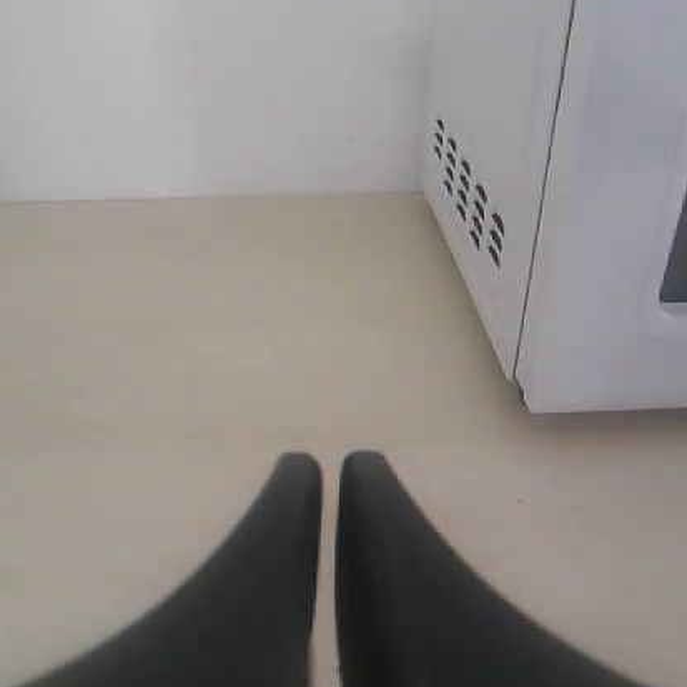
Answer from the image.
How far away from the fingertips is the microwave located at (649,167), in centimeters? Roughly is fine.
26

